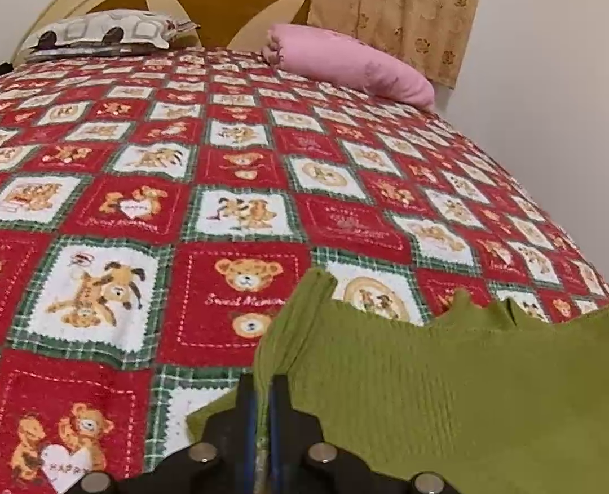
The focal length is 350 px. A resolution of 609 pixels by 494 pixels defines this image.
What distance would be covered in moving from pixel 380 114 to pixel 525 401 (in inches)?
29.97

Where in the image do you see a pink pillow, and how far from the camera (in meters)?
[345, 63], 0.944 meters

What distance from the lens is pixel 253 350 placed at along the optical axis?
176 millimetres

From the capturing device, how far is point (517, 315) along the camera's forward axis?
26.0 centimetres

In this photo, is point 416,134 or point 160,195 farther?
point 416,134

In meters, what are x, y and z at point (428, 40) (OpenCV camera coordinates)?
(0.599, -0.977, 1.333)

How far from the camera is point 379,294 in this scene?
0.237m

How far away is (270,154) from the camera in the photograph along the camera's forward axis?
1.276ft

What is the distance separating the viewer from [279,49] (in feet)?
2.975

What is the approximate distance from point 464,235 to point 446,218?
0.037 m

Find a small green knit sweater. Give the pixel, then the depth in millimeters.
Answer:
(469, 409), 152 millimeters

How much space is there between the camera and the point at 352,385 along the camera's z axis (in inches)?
5.83

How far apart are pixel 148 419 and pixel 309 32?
1262 millimetres

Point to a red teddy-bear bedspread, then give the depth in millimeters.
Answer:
(102,229), 215 millimeters

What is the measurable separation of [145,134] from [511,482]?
0.467 metres

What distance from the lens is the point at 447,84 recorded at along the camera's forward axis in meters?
1.495

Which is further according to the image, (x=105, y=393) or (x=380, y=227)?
(x=380, y=227)

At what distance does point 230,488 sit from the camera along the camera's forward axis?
0.192 ft

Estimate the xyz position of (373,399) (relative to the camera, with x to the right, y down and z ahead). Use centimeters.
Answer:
(3.3, 6.8, 14.5)

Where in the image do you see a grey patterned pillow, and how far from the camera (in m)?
(102, 32), 0.841 m

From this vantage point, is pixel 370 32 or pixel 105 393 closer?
pixel 105 393
